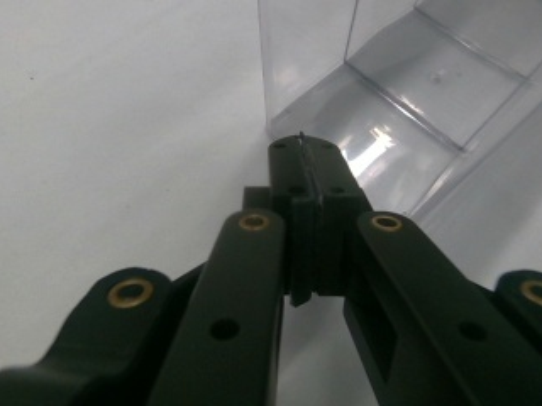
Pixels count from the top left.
**Question:** Find the real distance, not the image one, between the spot at (219, 68) and the spot at (405, 261). Measure in inches. Number only.
**Answer:** 4

**Question:** Give the depth of the spot at (219, 68) relative to the camera. Measure in inches. Number only.
**Answer:** 5

**Question:** Not the pixel distance, the real one: how far is the spot at (514, 241) from the spot at (53, 161), in inches? Number only.
**Answer:** 6

**Question:** Which is nearer to us in this shot, the spot at (514, 241) or the spot at (202, 388)?
**Answer:** spot at (202, 388)

**Question:** How far away from the viewer does the spot at (53, 161) sit, in inches? Number only.
**Answer:** 5

**Question:** Estimate how far from the lens the spot at (405, 261) is. Measure in inches. Number only.
**Answer:** 3

**Question:** If I drew a straight line from the spot at (390, 256) to the spot at (370, 192), how long would it be, in inches? Number only.
**Answer:** 2

**Question:** Depth to the spot at (390, 256), please. Measure in inches. Number only.
**Answer:** 3

